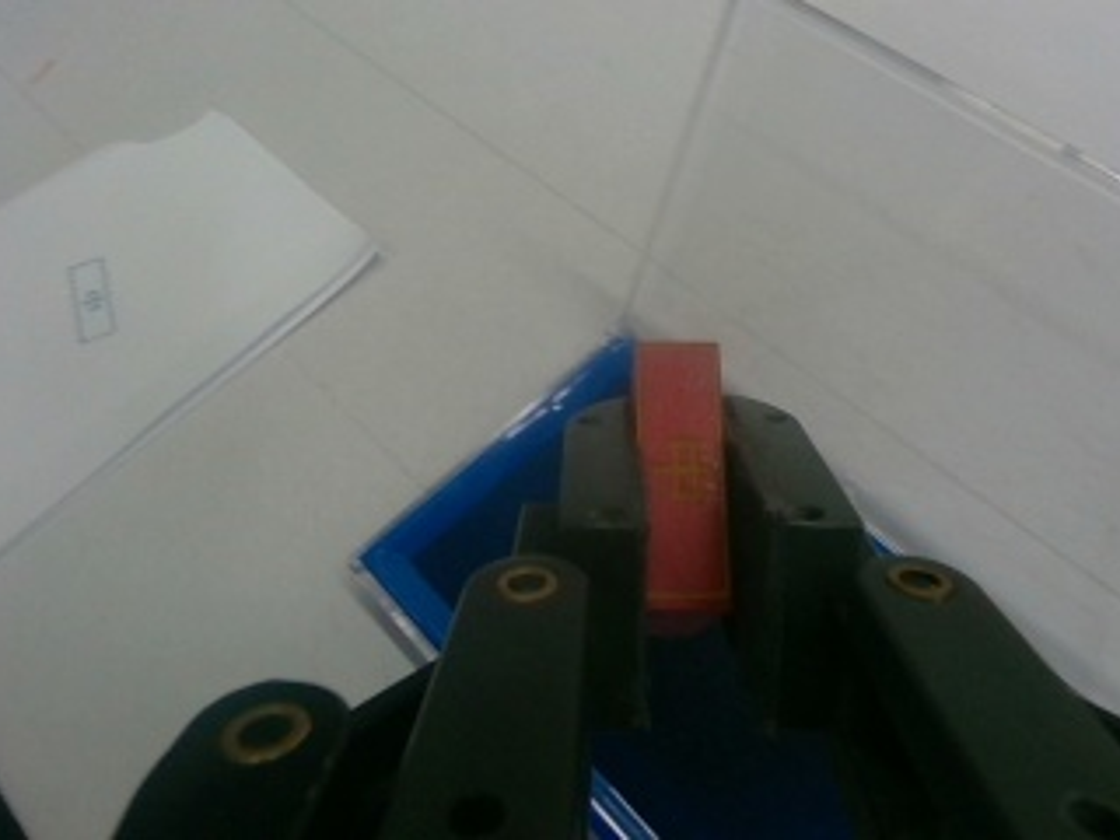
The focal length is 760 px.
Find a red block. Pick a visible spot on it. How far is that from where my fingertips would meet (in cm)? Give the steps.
Where the fingertips would meet: pixel (667, 463), depth ≈ 11.2 cm
Red block: pixel (680, 474), depth ≈ 9.5 cm
Forward = object depth - fingertip depth = 9.5 - 11.2 = -1.7 cm
Right of the fingertips ≈ 0.0 cm
Down from the fingertips ≈ 0.0 cm
Distance = √(forward² + right² + down²) = √((-1.7)² + 0.0² + 0.0²) = 1.7 cm
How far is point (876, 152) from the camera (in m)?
0.237
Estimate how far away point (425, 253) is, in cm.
22.4
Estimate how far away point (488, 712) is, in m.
0.055
